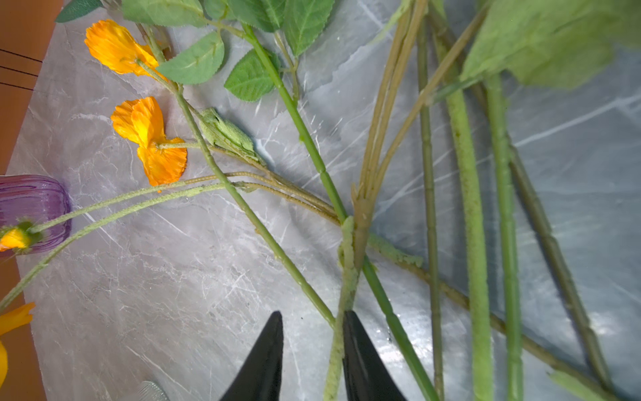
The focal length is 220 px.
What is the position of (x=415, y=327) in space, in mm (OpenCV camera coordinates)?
(53, 65, 116)

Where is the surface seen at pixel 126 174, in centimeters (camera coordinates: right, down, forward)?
(-20.7, -2.0, 24.9)

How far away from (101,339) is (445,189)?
45.1 centimetres

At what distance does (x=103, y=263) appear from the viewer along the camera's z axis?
290 mm

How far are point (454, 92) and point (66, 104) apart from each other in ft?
1.541

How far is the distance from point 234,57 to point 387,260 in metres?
0.165

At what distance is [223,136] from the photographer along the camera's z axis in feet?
0.532

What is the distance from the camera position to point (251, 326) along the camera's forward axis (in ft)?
0.565

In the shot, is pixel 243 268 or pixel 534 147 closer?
pixel 534 147

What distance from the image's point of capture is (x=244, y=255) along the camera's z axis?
17.1cm

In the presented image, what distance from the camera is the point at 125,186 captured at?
25.1cm

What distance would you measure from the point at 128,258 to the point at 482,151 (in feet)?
1.111

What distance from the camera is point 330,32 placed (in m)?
0.129

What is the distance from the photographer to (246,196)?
6.54 inches

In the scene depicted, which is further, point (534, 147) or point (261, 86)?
point (261, 86)

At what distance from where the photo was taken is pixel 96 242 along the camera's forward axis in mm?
297

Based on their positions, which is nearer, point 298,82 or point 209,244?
point 298,82
